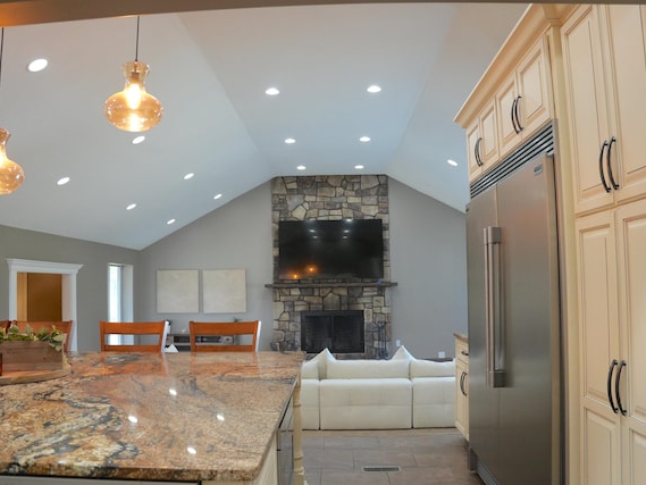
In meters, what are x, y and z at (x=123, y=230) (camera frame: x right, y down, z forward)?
(-3.24, -0.20, 8.41)

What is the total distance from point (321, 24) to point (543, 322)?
2.81 metres

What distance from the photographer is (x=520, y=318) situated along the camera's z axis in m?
2.47

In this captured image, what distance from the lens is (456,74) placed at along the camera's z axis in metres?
4.65

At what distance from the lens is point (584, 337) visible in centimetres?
203

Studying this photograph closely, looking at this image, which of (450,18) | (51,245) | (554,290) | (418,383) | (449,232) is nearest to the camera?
(554,290)

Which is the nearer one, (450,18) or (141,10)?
(141,10)

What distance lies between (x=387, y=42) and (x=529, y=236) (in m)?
2.56

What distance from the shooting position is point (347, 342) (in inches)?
379

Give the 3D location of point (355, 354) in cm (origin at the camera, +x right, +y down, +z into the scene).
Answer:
(61, 208, 967)

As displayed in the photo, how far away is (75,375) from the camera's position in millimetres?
2309

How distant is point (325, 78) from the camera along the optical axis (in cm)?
511

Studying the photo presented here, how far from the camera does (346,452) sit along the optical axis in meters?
4.18

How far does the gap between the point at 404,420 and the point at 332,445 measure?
2.65 feet

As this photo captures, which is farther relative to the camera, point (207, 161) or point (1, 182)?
point (207, 161)

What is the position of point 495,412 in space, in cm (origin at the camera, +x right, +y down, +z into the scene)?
(95, 94, 289)

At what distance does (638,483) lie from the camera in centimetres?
168

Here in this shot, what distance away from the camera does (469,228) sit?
3.35 metres

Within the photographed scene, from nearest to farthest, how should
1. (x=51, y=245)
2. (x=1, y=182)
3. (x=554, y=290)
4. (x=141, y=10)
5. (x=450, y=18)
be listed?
1. (x=141, y=10)
2. (x=554, y=290)
3. (x=1, y=182)
4. (x=450, y=18)
5. (x=51, y=245)

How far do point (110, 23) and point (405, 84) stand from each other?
287 cm

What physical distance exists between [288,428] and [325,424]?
246 cm

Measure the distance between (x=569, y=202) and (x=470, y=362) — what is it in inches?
65.0
